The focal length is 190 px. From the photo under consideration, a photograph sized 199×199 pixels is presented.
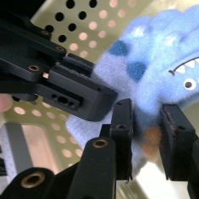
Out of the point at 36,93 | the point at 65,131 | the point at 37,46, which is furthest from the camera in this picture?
the point at 65,131

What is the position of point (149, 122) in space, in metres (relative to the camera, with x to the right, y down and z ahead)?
(0.025, 0.011, 0.088)

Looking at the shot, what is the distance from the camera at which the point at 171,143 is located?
0.070m

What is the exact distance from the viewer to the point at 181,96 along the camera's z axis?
0.269 ft

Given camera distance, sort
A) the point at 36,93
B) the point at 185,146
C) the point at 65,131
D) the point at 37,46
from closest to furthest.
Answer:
the point at 185,146, the point at 36,93, the point at 37,46, the point at 65,131

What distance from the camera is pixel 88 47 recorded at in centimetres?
21.5

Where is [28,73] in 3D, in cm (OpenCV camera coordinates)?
(-3.7, -1.4, 10.4)

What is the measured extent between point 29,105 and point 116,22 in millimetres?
126

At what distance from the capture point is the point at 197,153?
0.191 ft

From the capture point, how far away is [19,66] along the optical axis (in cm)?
10.3

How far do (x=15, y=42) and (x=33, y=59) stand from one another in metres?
0.016

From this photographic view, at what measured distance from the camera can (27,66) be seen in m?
0.106

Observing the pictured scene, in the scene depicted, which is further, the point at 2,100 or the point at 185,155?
the point at 2,100

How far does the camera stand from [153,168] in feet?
0.517

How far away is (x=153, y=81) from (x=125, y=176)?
1.78 inches

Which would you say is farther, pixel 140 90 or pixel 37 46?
pixel 37 46

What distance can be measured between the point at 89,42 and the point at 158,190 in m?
0.165

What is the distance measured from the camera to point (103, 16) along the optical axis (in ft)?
0.637

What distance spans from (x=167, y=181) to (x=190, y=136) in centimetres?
10.1

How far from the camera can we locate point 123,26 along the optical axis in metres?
0.213

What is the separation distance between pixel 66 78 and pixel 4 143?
75 mm

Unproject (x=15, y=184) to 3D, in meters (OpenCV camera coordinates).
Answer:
(-0.023, 0.024, 0.055)

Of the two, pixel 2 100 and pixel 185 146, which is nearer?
pixel 185 146
